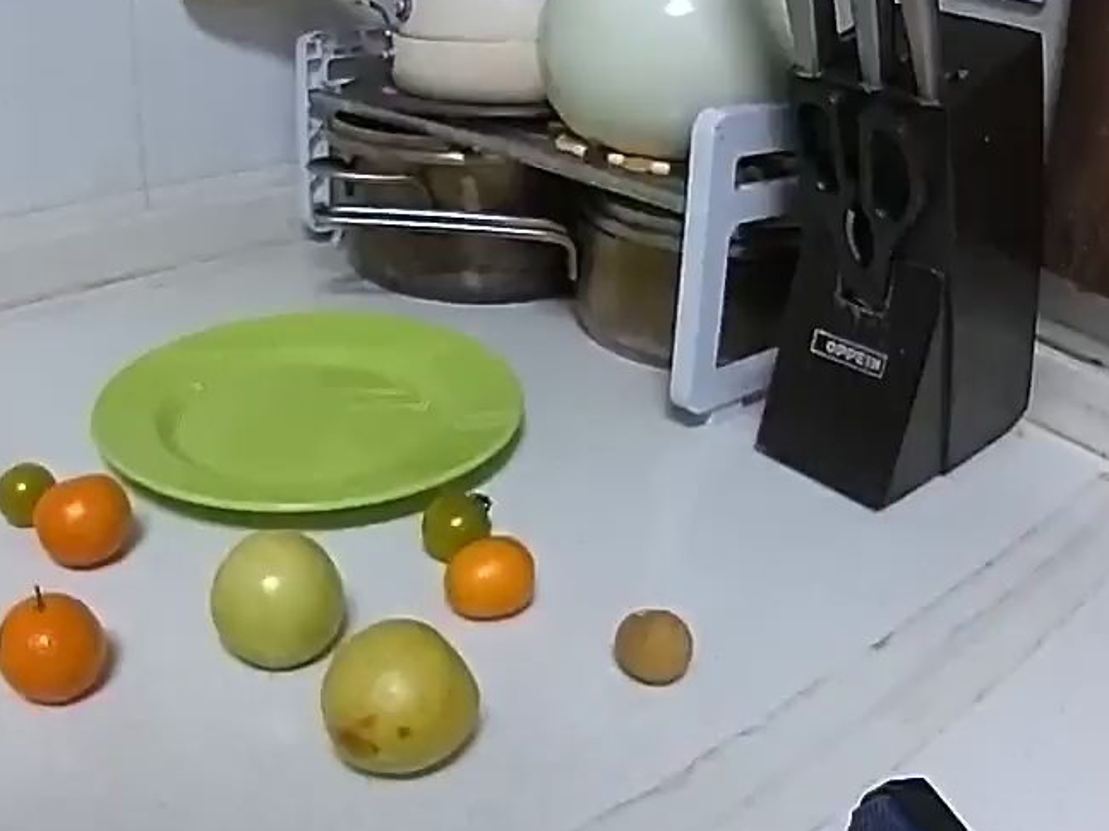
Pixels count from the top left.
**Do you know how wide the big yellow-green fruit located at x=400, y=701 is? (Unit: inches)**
around 1.9 inches

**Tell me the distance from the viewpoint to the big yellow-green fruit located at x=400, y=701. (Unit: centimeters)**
around 31.4 centimeters

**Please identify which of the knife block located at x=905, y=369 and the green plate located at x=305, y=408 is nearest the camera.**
the knife block

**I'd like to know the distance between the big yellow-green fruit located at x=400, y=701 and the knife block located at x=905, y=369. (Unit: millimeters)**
around 287 millimeters

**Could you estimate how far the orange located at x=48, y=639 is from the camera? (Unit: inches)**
around 13.8 inches

